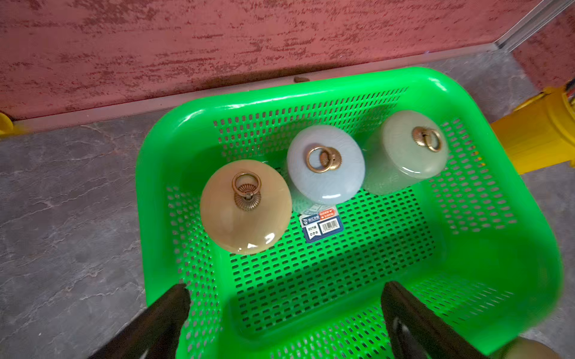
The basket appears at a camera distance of 8 in.
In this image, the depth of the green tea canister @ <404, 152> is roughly 8 in.
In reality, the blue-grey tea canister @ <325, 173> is 3 in wide.
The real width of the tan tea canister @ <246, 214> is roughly 3 in.
